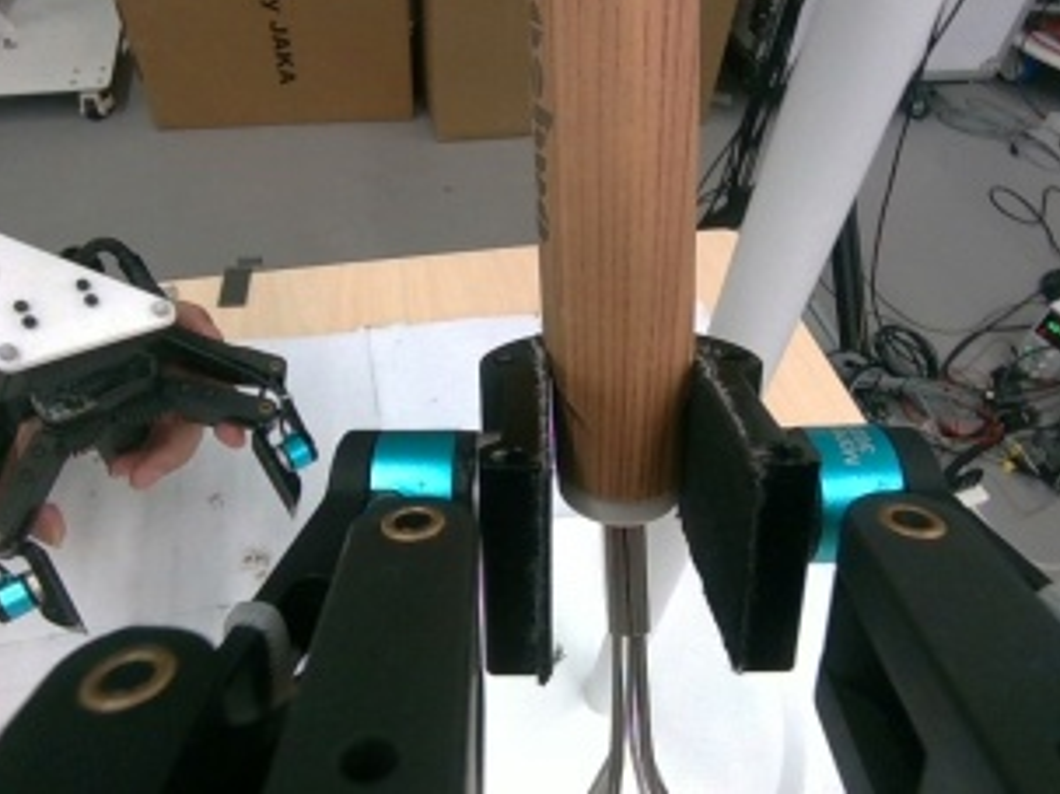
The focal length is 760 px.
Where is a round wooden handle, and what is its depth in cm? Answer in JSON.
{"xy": [613, 1], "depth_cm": 7.8}
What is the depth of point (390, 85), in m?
1.902
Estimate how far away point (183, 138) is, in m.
1.849
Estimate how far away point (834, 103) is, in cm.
13.1
